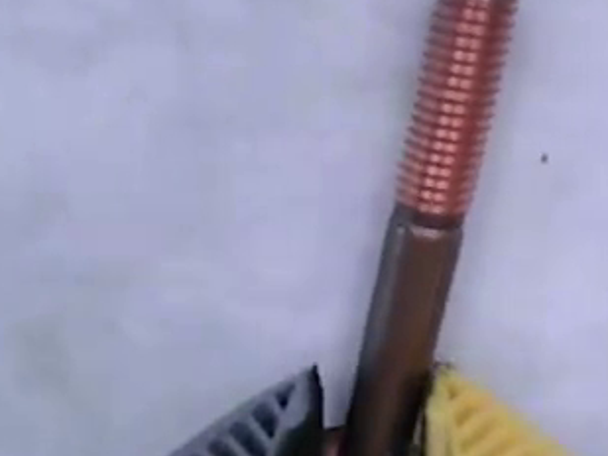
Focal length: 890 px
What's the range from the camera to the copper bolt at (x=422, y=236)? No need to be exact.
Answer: ~11 centimetres
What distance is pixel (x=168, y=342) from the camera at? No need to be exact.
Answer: ~14 centimetres
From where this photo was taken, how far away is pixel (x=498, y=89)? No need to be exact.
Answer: ~11 centimetres
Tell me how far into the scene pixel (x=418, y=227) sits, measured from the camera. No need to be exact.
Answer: ~11 centimetres
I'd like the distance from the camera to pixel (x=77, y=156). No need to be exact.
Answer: ~13 centimetres
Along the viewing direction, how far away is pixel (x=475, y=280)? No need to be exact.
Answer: ~13 centimetres
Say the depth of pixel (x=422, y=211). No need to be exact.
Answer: ~11 centimetres
